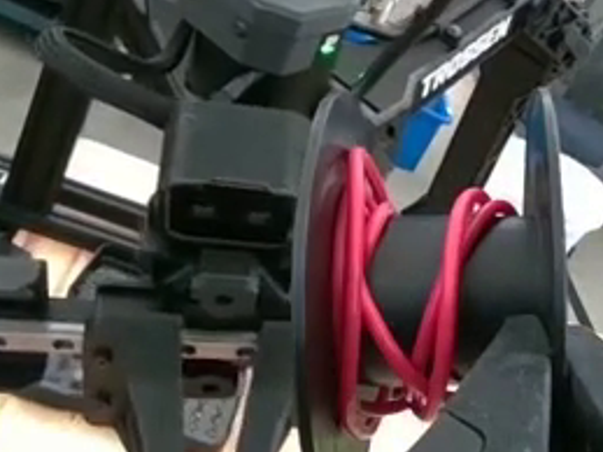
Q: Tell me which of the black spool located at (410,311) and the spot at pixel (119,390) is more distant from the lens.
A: The spot at pixel (119,390).
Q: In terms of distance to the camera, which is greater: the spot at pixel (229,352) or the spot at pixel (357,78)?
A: The spot at pixel (357,78).
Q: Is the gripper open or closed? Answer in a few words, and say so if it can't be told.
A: Can't tell for sure
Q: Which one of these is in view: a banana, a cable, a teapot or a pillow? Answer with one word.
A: Cable
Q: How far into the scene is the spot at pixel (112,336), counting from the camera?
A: 264 millimeters.
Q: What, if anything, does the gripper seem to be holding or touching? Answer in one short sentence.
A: A black part at the lower right seems to be against a black spool, but a firm grip isn't clear.
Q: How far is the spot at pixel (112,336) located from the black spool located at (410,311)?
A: 165 millimeters.
